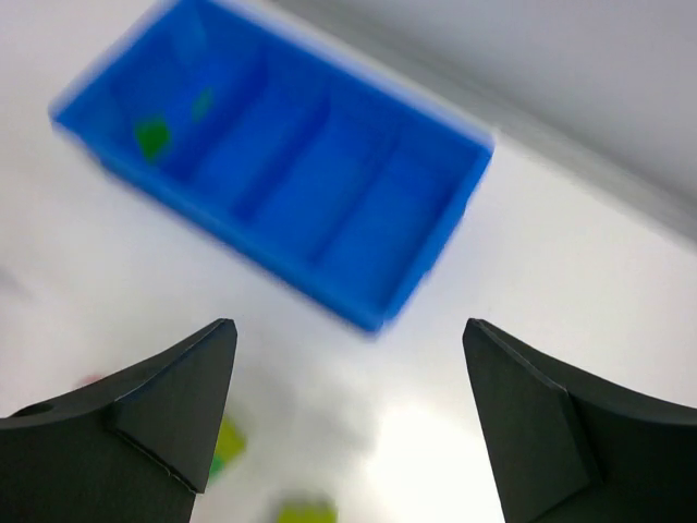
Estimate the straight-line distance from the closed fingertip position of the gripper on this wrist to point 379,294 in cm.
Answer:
25.5

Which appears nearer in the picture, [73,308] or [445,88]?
[73,308]

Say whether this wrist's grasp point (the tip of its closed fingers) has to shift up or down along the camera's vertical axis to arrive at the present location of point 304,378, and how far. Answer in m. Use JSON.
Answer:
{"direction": "down", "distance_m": 0.078}

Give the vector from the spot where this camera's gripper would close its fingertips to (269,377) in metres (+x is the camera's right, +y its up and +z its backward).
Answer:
(-0.074, -0.077, -0.230)

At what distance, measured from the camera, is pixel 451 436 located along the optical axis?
0.374 meters

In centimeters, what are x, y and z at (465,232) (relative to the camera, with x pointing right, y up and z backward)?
(11.0, 3.4, -43.2)

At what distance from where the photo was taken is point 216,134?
17.48 inches

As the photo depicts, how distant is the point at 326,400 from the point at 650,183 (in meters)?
0.414

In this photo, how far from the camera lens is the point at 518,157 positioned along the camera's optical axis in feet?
1.519

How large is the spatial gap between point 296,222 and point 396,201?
0.334 ft

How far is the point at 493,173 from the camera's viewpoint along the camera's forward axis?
456 millimetres

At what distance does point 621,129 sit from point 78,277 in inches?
22.69

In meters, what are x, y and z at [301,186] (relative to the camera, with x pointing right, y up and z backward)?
(-0.056, 0.080, -0.432)

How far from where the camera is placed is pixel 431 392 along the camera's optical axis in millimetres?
384

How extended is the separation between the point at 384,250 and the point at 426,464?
19.5cm

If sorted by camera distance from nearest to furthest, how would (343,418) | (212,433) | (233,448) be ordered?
1. (212,433)
2. (233,448)
3. (343,418)

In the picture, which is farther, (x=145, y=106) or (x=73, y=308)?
(x=145, y=106)

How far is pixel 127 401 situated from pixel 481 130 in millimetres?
468

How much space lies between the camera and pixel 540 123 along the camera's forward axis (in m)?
0.478

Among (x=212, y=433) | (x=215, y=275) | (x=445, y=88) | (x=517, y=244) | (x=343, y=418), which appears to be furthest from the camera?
(x=445, y=88)

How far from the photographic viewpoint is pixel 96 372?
371mm

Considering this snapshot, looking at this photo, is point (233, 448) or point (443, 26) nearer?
point (233, 448)

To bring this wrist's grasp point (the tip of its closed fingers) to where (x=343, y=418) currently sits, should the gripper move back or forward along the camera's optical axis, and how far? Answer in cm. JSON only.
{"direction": "forward", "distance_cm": 22.4}

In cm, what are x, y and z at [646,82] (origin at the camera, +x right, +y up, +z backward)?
(28.2, 18.0, -41.2)

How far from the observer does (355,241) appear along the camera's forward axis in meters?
0.416

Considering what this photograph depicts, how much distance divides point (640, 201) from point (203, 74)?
0.494 meters

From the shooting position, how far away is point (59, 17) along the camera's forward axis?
0.480 metres
